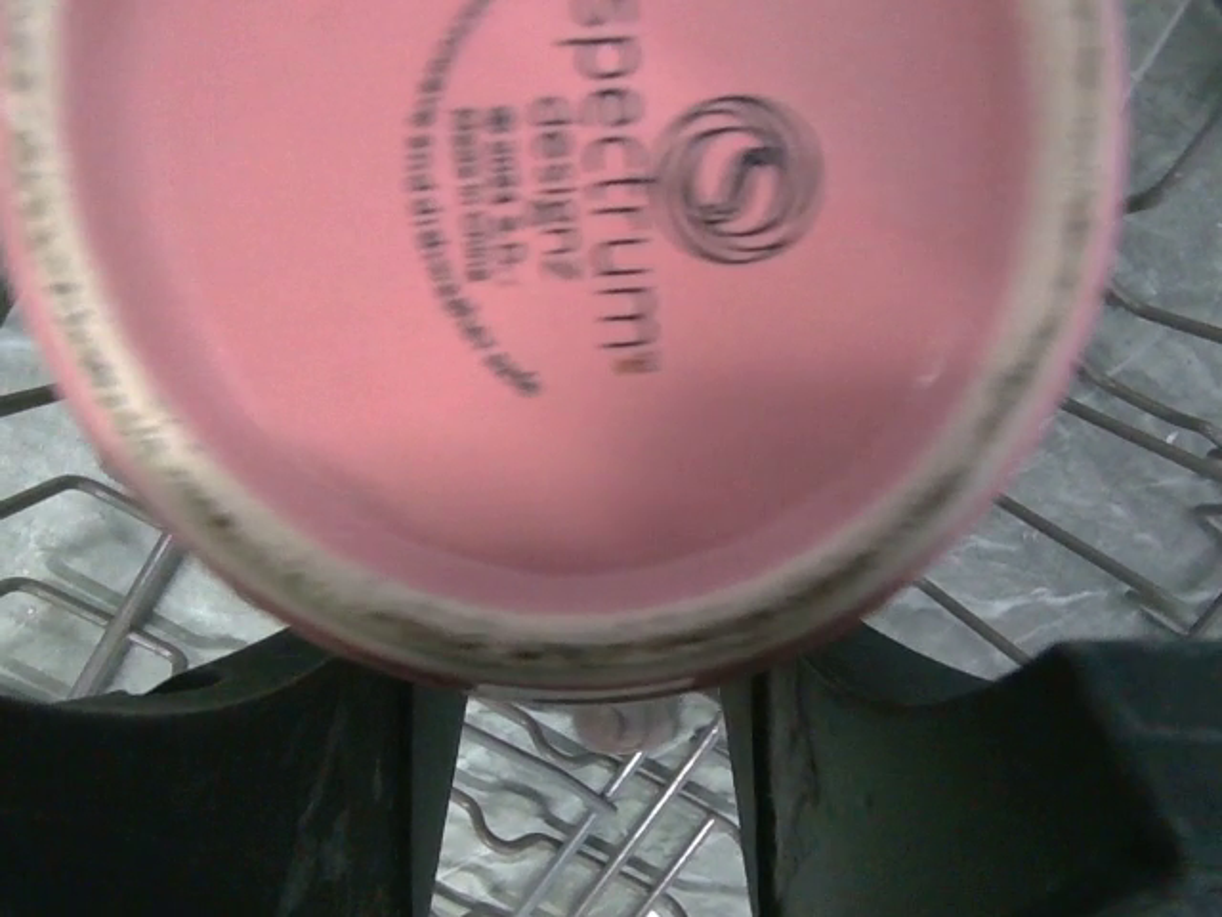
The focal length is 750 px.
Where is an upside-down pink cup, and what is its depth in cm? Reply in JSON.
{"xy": [554, 287], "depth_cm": 5.5}
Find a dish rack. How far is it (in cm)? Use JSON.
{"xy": [631, 822], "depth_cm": 21.0}
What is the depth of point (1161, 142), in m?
0.18
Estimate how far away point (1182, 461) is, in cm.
20.0
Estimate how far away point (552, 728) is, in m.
0.20
